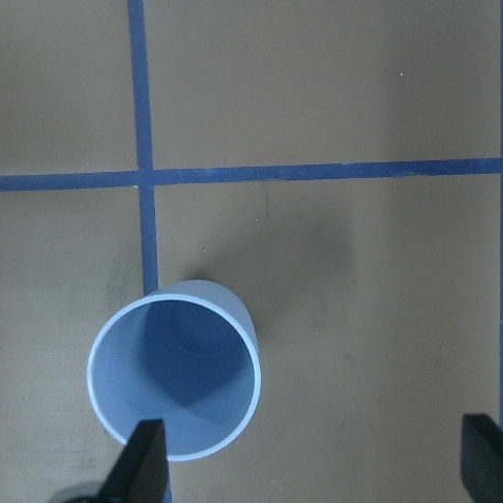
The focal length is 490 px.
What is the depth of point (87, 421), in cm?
33.3
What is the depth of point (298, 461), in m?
0.336
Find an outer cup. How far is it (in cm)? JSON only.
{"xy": [173, 358], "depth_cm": 30.6}
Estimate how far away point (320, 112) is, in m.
0.311
